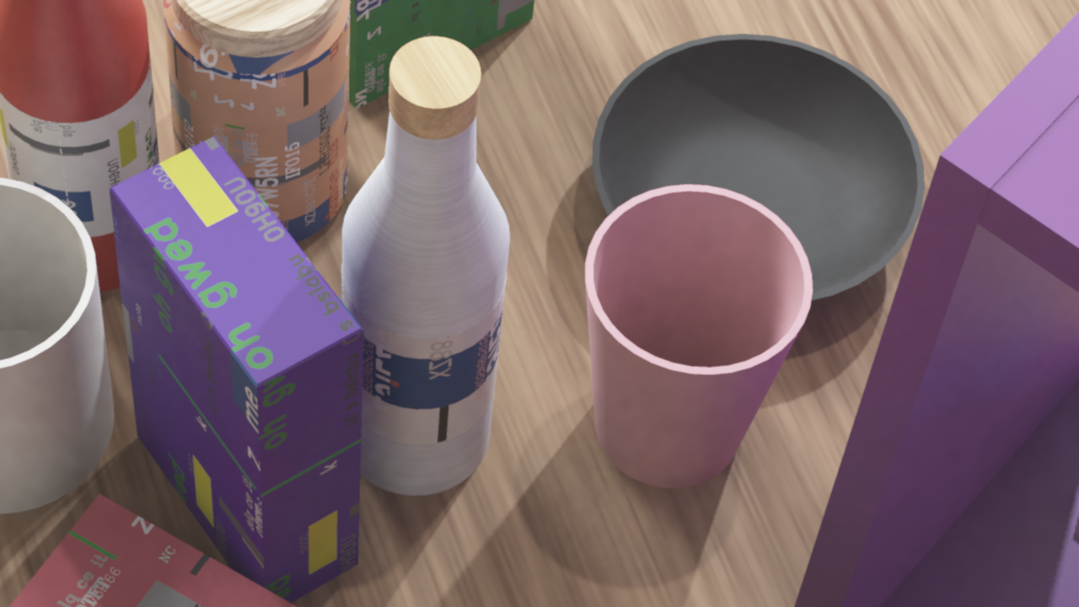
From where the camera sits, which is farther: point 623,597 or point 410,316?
point 623,597

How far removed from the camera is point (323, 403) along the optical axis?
3.013 feet

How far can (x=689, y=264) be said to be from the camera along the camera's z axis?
1047 millimetres

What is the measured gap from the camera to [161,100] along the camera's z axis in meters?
1.155

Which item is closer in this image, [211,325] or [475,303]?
[211,325]

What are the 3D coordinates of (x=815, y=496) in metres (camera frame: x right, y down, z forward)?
(0.110, 0.077, 1.068)

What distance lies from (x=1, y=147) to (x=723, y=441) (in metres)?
0.338

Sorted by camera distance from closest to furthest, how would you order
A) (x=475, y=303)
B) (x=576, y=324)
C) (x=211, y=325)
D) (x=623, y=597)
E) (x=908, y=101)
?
(x=211, y=325) → (x=475, y=303) → (x=623, y=597) → (x=576, y=324) → (x=908, y=101)

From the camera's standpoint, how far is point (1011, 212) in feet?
2.438

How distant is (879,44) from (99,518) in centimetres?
42.0

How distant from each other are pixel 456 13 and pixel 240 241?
0.268 m

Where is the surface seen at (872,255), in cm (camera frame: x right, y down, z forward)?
(13.8, -2.0, 111.2)

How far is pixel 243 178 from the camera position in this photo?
0.927 metres

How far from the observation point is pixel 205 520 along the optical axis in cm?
103.1

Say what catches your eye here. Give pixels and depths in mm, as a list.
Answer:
- box (241, 371): 888 mm
- cup (690, 311): 1068 mm

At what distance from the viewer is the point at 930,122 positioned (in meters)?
1.176

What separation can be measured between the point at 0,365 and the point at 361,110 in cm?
25.8

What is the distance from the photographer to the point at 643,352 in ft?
3.193
